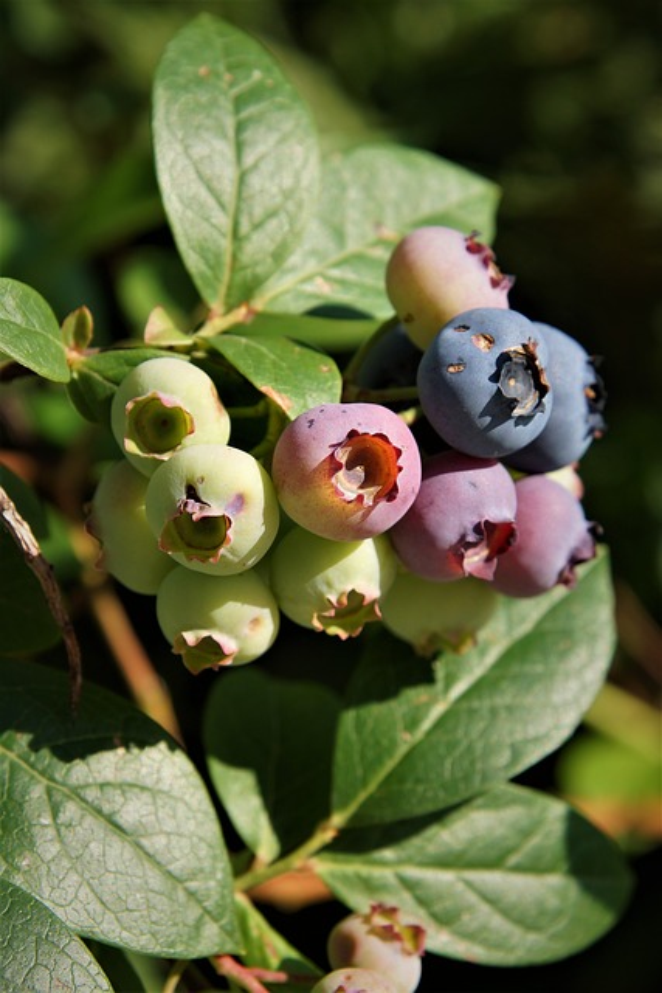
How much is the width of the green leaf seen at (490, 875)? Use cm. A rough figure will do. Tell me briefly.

roughly 2 cm

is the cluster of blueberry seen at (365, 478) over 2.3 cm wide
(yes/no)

Yes

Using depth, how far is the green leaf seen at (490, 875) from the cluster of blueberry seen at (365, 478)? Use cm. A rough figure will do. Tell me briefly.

About 7 cm apart.

